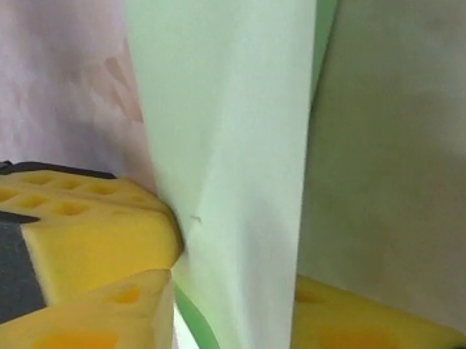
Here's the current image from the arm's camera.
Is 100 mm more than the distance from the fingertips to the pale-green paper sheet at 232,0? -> Yes.
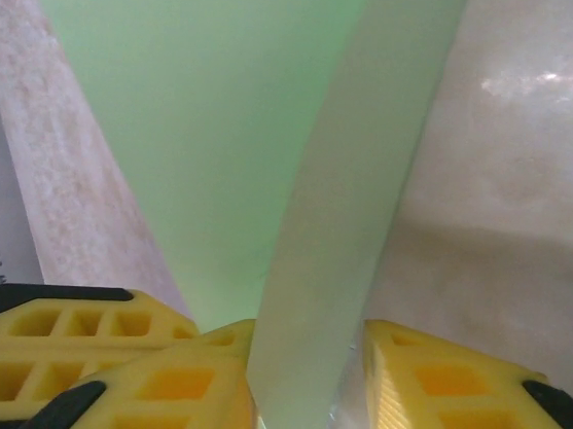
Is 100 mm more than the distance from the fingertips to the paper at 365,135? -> Yes.
